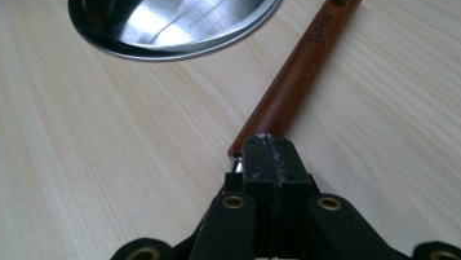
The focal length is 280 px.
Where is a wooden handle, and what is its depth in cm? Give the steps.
Pixel: (300, 71)
Edges: (285, 63), (313, 82)
Size in the image = sqrt((313 - 285)**2 + (82 - 63)**2) = 34 px
Real size ~ 1.6 cm
Distance = focal length * real size / size in the image = 280 * 1.6 / 34 = 13.2 cm
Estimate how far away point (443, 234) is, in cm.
10.9
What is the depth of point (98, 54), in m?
0.167
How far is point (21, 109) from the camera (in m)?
0.152
